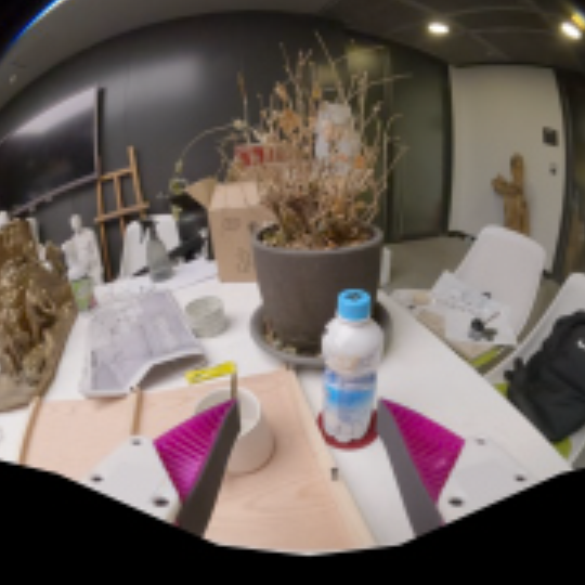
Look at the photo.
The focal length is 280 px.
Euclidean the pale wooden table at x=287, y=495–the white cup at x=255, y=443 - 7.8 cm
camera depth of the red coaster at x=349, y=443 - 33.1 cm
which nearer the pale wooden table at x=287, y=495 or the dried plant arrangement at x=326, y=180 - The pale wooden table
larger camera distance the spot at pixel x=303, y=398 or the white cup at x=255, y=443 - The spot at pixel x=303, y=398
